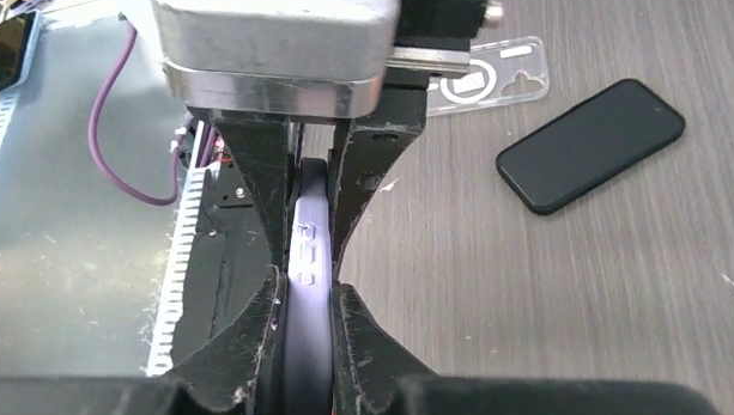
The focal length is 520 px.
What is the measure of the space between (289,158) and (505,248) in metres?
0.33

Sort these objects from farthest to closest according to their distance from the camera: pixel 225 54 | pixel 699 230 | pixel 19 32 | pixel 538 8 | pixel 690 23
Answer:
pixel 19 32 → pixel 538 8 → pixel 690 23 → pixel 699 230 → pixel 225 54

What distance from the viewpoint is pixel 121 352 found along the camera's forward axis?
0.51 m

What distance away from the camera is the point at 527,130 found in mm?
518

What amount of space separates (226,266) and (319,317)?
0.43 metres

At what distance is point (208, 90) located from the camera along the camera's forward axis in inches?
3.85

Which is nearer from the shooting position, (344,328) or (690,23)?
(344,328)

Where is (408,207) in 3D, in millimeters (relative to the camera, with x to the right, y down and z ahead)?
(40, 1, 511)

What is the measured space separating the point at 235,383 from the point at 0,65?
0.91 m

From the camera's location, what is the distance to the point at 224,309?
50.8cm

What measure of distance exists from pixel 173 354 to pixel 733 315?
0.48 metres

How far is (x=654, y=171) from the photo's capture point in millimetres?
470

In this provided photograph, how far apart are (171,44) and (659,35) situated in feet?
1.83

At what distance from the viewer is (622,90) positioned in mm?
502

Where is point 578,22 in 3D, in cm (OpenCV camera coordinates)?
(21.6, -19.0, 56.0)

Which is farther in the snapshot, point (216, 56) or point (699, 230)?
point (699, 230)

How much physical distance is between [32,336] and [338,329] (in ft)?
1.93

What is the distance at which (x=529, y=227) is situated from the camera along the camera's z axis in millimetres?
474

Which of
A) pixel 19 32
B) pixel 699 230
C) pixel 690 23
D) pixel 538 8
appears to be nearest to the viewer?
pixel 699 230

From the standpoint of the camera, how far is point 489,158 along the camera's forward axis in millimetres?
514

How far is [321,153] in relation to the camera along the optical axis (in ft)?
1.82

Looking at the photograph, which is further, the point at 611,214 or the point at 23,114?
the point at 23,114

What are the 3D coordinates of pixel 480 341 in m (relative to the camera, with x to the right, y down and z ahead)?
(0.095, 0.113, 0.439)
